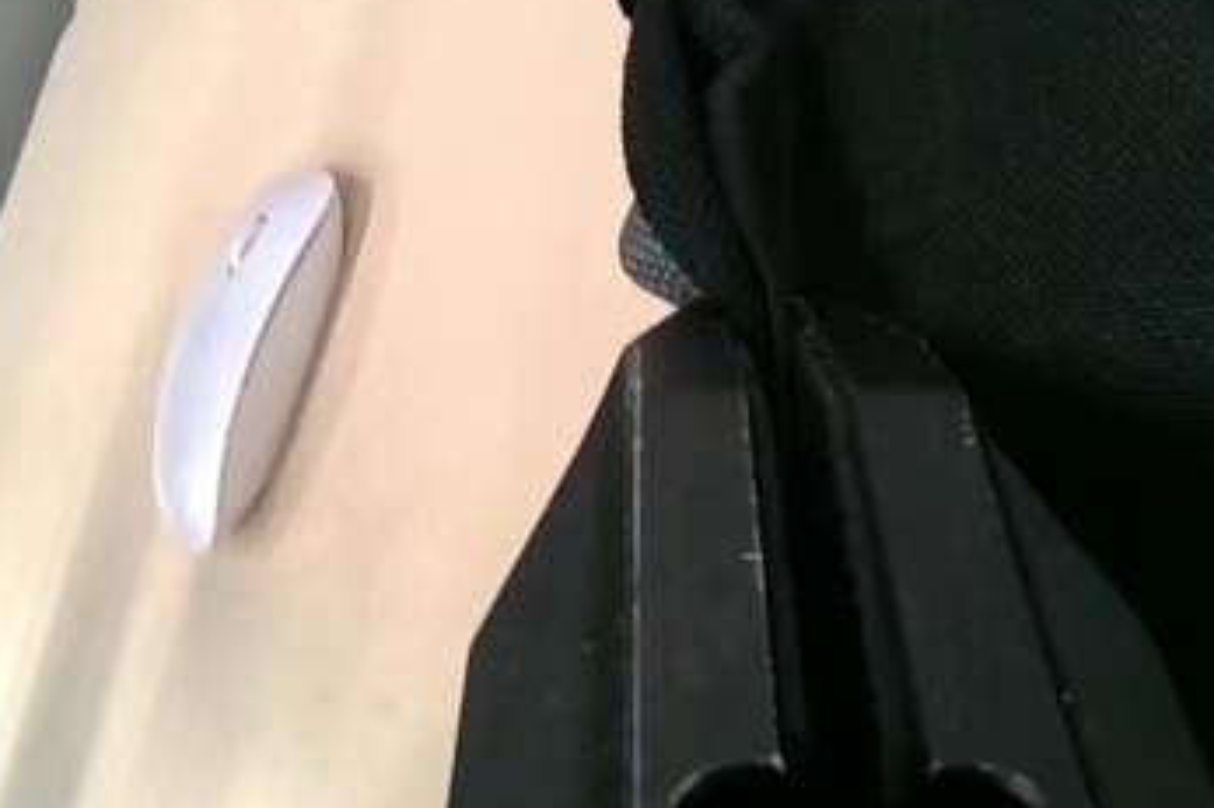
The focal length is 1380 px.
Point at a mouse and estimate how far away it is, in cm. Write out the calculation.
Position in the image: (253, 330)
Endpoints: (175, 532), (310, 172)
Apparent span = √((310 - 175)² + (532 - 172)²) = 384 px
True span ≈ 10.0 cm
Distance from the camera = focal length · true span / apparent span = 1380 · 10.0 / 384 = 35.9 cm
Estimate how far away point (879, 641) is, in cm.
6.3
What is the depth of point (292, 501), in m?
0.329
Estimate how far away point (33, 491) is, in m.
0.500
